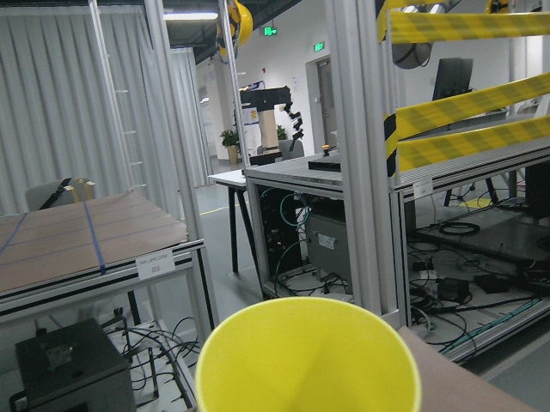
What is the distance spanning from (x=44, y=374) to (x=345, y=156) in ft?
4.699

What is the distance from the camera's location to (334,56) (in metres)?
0.343

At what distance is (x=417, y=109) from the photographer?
1261mm

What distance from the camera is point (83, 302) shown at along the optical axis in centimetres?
86.3

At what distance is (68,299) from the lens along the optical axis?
0.836 meters

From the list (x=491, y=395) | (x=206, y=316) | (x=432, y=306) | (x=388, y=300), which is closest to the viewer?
(x=491, y=395)

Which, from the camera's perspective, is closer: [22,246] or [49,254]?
[49,254]

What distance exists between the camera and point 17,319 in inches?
31.67

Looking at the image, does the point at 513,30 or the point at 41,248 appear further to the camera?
the point at 513,30

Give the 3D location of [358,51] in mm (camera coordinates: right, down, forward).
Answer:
(70, -132, 335)

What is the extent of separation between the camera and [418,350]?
1.189 ft

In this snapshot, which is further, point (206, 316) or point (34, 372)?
point (34, 372)

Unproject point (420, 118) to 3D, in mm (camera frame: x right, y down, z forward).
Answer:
(464, -284, 1272)

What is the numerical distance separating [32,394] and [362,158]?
4.521 feet

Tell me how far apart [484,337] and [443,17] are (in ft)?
3.964

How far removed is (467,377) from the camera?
0.320 metres

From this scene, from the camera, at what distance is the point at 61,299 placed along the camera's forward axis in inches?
32.72

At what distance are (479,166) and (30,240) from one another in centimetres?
149.0

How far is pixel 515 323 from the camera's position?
5.401 ft

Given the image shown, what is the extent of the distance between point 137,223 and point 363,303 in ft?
3.279

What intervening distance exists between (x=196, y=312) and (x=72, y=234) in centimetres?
52.9

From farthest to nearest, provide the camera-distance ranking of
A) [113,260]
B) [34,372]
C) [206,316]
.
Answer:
1. [34,372]
2. [206,316]
3. [113,260]

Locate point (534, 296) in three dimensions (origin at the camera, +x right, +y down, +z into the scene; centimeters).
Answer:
(120.1, 41.2, 183.6)
